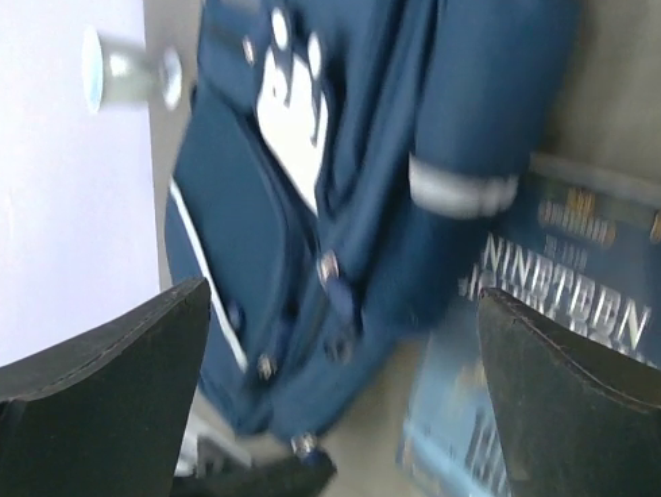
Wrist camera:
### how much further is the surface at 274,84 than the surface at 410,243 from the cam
7.6 centimeters

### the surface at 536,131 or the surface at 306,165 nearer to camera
The surface at 536,131

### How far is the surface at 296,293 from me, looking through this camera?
33.0 centimeters

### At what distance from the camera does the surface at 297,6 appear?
30.1 centimeters

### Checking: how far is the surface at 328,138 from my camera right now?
27.2 centimeters

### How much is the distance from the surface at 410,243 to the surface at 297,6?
15.8 centimeters

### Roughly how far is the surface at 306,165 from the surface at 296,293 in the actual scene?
8.2 centimeters

